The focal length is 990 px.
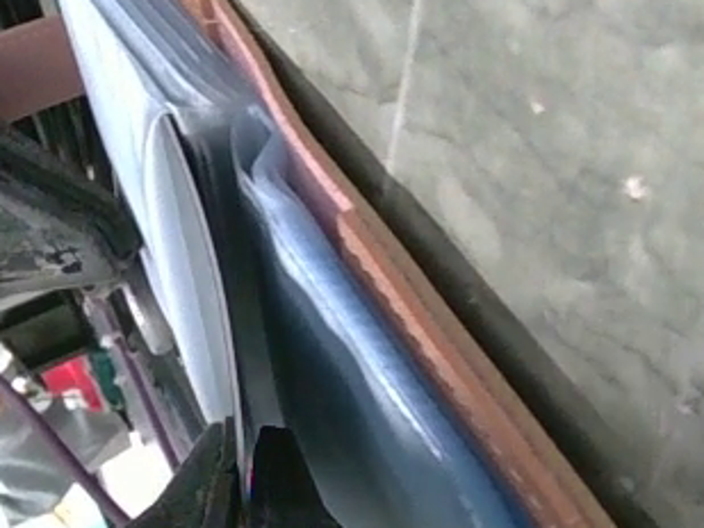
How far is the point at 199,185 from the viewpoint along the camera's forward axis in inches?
5.20

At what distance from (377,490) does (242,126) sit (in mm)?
48

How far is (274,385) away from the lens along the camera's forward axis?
0.145m

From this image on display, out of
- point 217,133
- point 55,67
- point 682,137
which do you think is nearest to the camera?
point 682,137

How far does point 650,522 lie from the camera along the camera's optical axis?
0.256ft

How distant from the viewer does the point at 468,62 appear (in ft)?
0.253

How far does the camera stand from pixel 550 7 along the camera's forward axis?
0.211 ft

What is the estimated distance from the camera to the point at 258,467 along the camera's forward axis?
120 millimetres

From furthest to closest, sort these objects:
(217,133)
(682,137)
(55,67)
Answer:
(55,67), (217,133), (682,137)

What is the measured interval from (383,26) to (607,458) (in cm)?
4.1

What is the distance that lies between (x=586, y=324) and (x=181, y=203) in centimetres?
7.9

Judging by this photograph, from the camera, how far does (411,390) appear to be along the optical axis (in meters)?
0.096

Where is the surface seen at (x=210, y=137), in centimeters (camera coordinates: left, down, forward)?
(1.8, -1.6, 12.7)

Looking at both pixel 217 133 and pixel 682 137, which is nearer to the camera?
pixel 682 137

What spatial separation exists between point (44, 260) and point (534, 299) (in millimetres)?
138

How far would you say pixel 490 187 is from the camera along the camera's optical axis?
0.081 metres

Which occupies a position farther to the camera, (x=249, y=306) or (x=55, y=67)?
(x=55, y=67)

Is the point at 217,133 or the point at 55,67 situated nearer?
the point at 217,133

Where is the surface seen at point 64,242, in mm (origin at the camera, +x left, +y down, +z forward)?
(56, -4, 191)

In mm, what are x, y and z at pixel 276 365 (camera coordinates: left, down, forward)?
(11, 15, 142)

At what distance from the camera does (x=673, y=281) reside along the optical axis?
63 millimetres

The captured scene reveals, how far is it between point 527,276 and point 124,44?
82 millimetres
